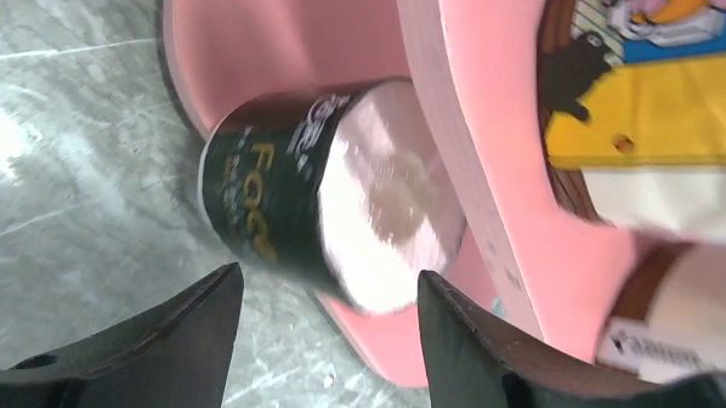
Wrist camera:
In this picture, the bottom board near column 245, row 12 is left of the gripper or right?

I'm going with left.

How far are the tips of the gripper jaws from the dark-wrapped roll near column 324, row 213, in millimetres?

The gap is 37 mm.

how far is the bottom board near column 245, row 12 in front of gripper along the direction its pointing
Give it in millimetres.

Still 169 mm.

